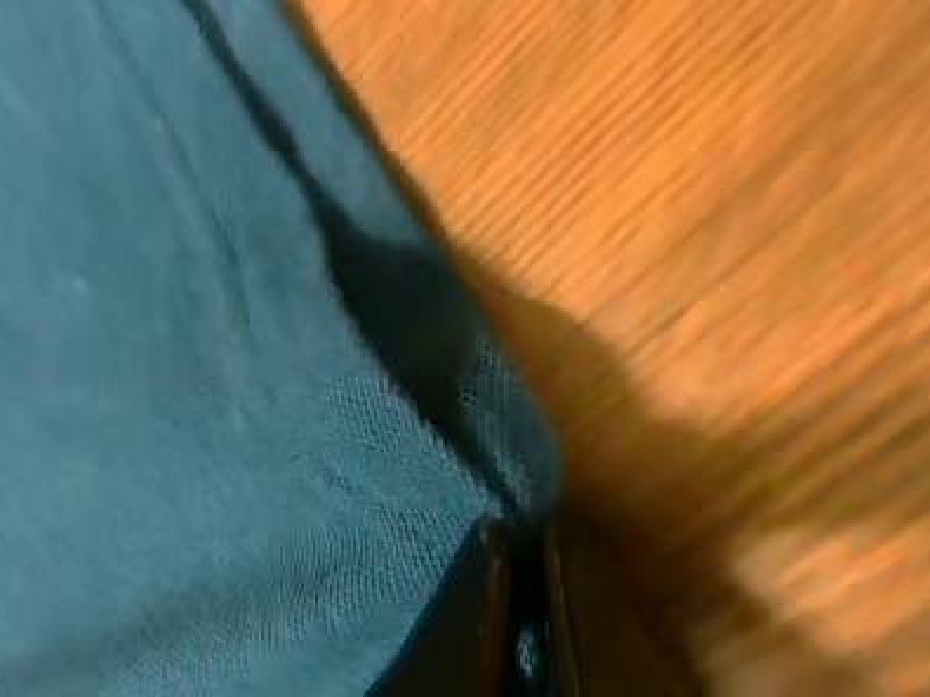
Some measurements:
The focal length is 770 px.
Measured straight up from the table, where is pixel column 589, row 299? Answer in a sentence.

It's 0.000 meters up.

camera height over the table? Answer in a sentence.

It's 0.098 meters up.

